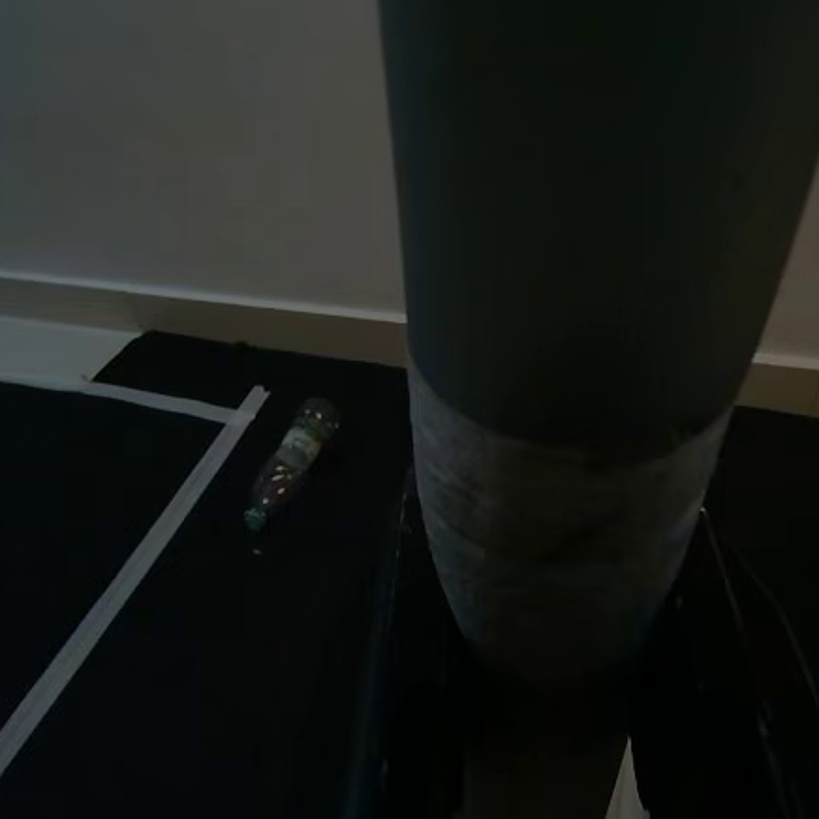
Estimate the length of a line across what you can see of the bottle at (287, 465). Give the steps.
Actual span ≈ 17.5 cm
Opposite edges: (247, 526), (329, 403)
Span in pixels = √((329 − 247)² + (526 − 403)²) = 148 px
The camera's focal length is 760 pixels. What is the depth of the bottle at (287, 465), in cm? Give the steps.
Distance from the camera = focal length × actual span / span in pixels = 760 × 17.5 / 148 = 89.9 cm
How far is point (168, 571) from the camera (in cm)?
82.1
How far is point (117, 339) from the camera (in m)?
1.13
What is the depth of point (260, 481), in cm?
87.9
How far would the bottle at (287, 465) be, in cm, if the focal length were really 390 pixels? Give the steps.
Distance from the camera = focal length × actual span / span in pixels = 390 × 17.5 / 148 = 46.1 cm
